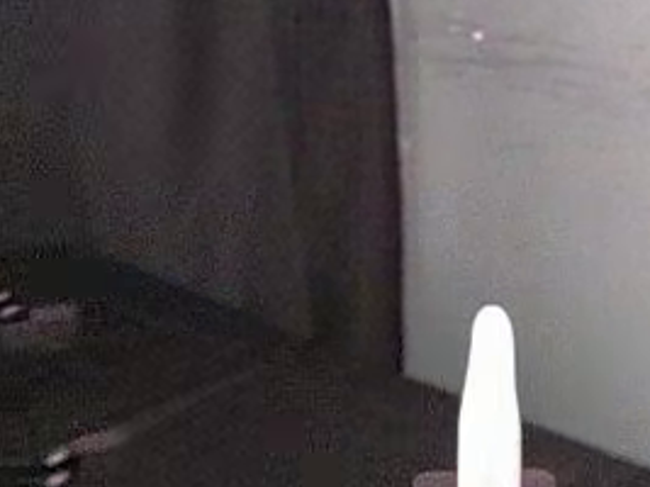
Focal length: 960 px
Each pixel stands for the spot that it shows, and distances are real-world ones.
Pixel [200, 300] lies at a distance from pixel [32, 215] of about 22.2 cm.
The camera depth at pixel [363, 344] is 102.5 cm.
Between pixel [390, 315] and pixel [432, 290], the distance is 5.1 cm.
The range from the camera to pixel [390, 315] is 102.3 cm.
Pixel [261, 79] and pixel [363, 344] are 29.8 cm apart.
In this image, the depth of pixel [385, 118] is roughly 94.7 cm.
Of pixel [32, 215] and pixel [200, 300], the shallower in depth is pixel [200, 300].
